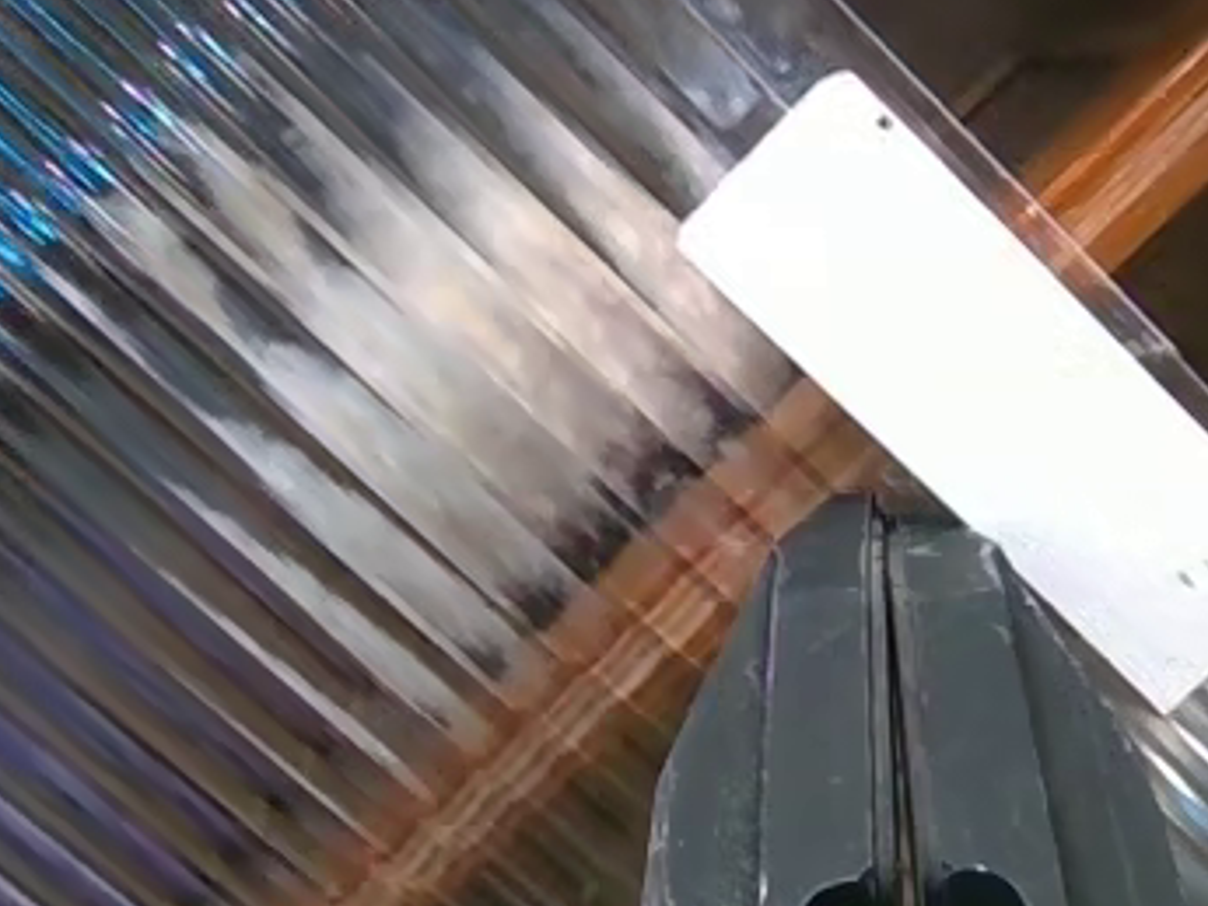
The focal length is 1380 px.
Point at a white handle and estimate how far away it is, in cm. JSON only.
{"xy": [996, 383], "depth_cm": 10.2}
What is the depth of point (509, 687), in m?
0.128
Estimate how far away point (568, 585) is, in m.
0.126
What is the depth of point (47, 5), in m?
0.118
